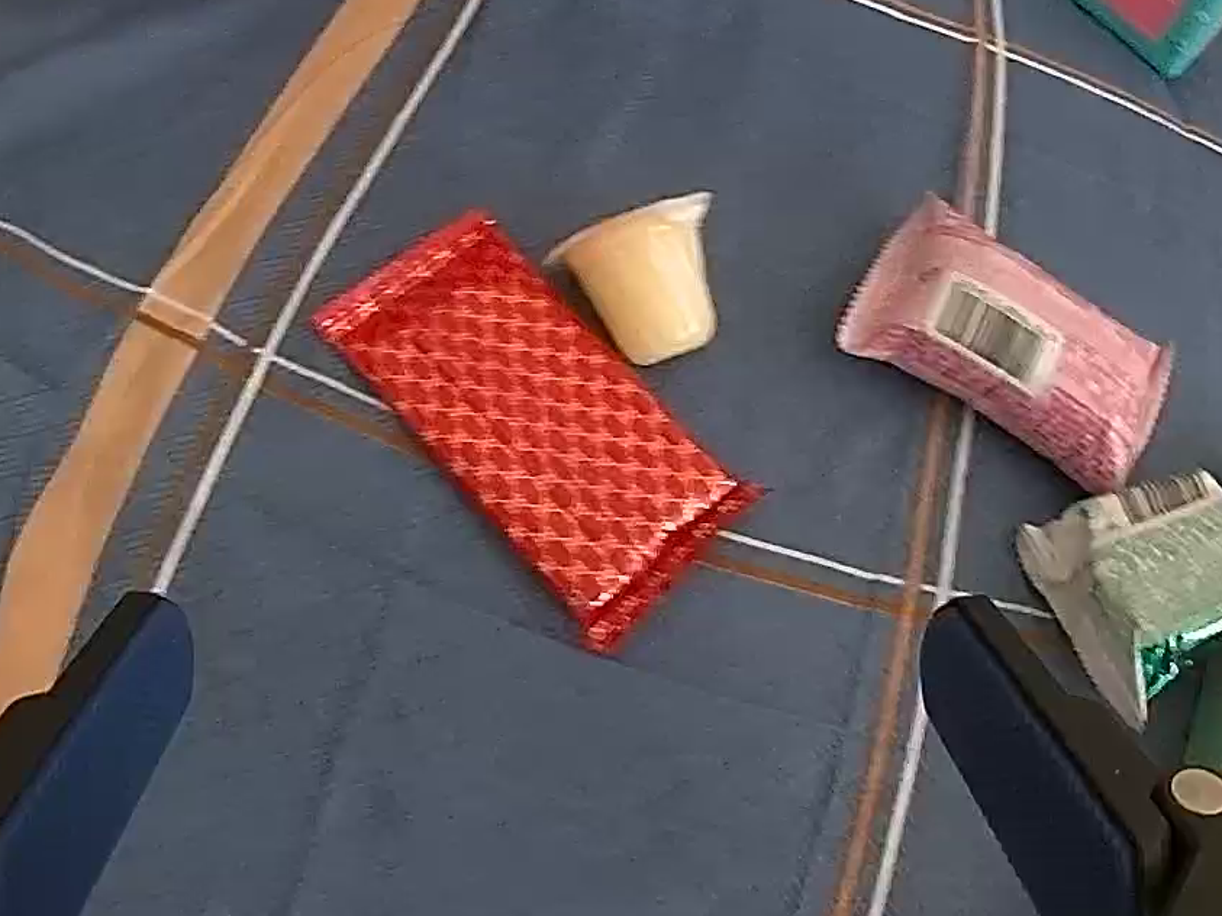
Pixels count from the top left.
Would moving the gripper rightward in the image take it from the pink packet at (945, 306) toward the red foil packet at (510, 392)? no
Were the pink packet at (945, 306) exchanged with an item placed at the very middle of the picture, in which direction, right or left, would the item be carried? right
